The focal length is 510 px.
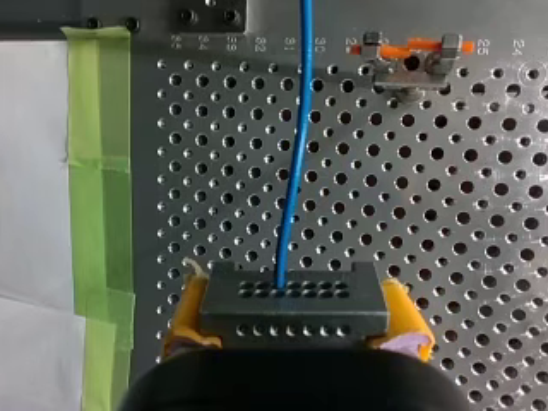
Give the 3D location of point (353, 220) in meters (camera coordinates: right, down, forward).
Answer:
(0.055, 0.010, 0.351)

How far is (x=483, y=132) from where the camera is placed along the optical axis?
1.048 ft

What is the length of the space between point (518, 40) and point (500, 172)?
3.09 inches

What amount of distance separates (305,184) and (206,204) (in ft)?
0.244

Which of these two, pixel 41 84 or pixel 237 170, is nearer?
pixel 237 170

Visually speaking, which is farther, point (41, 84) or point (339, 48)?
point (41, 84)

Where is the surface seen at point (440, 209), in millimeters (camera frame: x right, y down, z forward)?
(108, 3, 332)

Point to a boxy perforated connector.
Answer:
[293, 302]

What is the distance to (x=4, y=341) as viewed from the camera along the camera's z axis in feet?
1.443

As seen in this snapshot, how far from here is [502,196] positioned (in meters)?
0.323

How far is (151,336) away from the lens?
39.8cm

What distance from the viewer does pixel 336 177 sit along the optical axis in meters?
0.349

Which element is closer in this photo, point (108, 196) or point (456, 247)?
point (456, 247)

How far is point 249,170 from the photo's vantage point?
0.360 meters

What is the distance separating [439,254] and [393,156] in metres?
0.071

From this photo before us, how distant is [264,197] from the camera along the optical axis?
1.180ft

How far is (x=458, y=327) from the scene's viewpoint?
34.0cm

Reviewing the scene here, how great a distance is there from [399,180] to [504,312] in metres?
0.109
